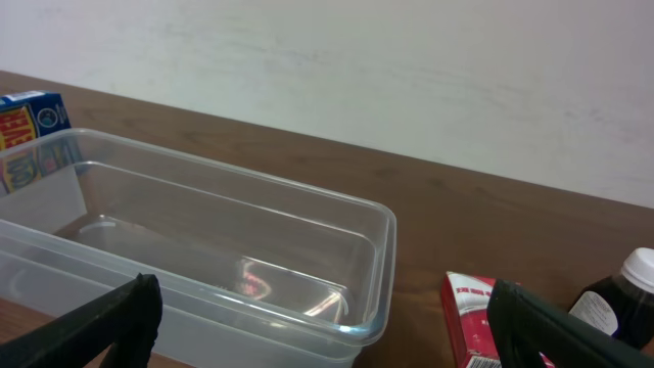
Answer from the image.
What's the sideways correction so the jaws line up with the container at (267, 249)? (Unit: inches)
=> Roughly 2.4 in to the left for the container at (267, 249).
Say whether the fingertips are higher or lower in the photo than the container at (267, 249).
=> In the photo, the fingertips appear lower than the container at (267, 249).
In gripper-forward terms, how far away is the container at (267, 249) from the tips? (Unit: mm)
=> 211 mm forward.
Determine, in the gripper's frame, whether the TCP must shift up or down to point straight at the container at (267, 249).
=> In the gripper frame, the vertical direction toward the container at (267, 249) is down.
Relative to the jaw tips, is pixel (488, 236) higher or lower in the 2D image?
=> In the 2D image, pixel (488, 236) appears higher than the jaw tips.
